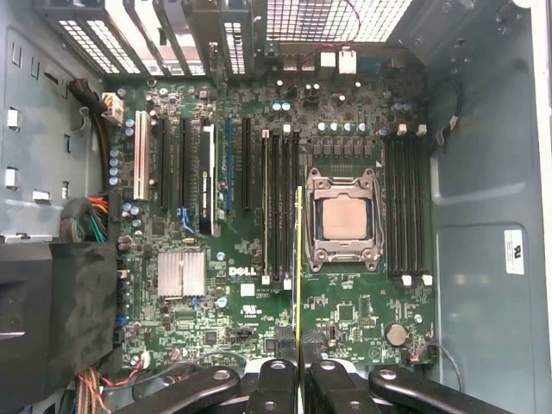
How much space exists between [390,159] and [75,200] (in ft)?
0.954

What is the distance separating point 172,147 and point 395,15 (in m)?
0.233

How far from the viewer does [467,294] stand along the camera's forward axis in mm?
289

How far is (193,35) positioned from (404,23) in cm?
17.5

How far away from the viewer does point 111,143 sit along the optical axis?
33.7 centimetres

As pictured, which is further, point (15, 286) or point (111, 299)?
point (111, 299)

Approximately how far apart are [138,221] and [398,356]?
28.8cm

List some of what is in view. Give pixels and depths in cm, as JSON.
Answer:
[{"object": "small heatsink", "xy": [181, 273], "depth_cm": 32.4}, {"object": "processor socket", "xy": [343, 227], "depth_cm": 33.5}]

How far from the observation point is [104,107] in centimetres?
30.4

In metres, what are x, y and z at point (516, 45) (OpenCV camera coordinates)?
(0.165, -0.114, 0.231)

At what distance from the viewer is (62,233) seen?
26.3cm

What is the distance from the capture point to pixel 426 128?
354 mm

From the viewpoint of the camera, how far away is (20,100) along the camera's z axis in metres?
0.223

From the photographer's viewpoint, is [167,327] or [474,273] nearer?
[474,273]

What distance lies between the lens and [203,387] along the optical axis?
98mm

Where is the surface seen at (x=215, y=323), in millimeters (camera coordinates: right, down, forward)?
(-58, 109, 332)

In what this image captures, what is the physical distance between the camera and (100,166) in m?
0.331

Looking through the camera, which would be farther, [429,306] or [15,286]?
[429,306]
